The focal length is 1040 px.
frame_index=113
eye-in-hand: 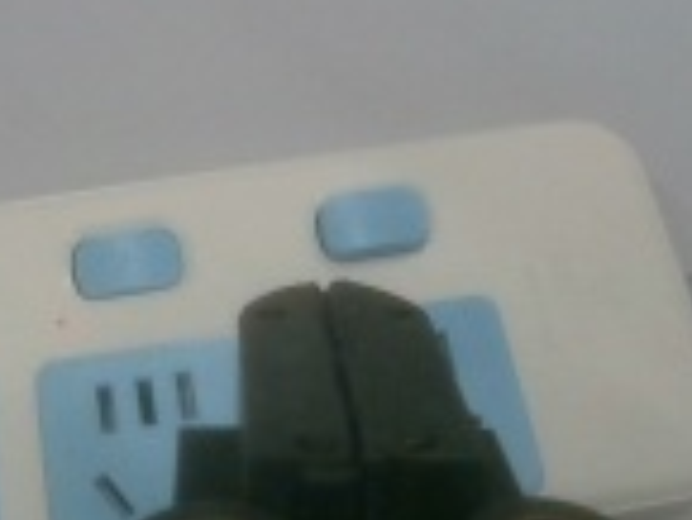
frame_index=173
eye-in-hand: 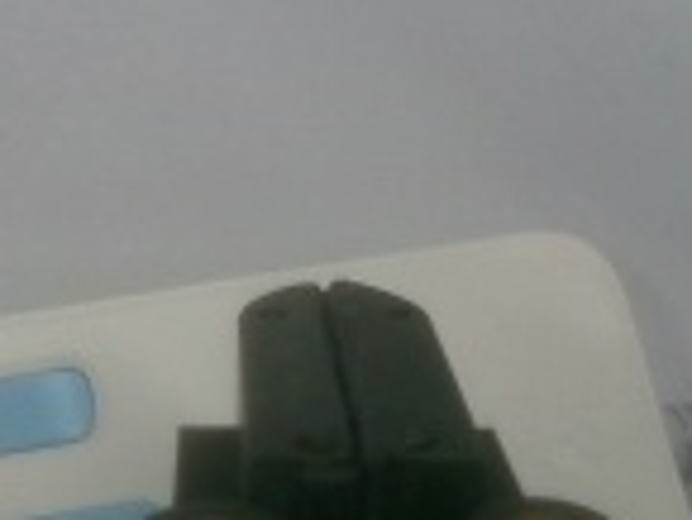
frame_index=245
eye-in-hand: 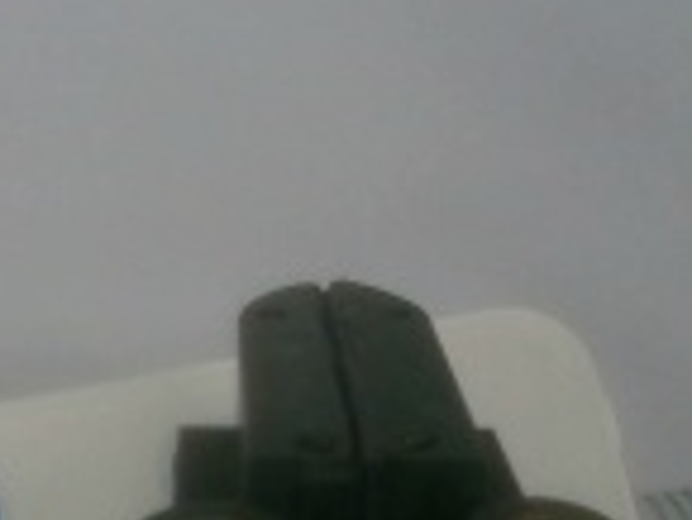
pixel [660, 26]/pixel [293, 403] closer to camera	pixel [293, 403]
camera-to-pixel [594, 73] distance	19cm
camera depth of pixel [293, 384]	9cm
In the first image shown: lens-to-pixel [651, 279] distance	18cm
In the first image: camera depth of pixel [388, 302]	12cm
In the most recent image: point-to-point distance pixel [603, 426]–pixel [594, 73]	7cm
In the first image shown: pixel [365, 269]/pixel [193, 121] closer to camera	pixel [365, 269]
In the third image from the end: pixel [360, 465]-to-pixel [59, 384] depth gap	8cm
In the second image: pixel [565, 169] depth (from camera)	21cm
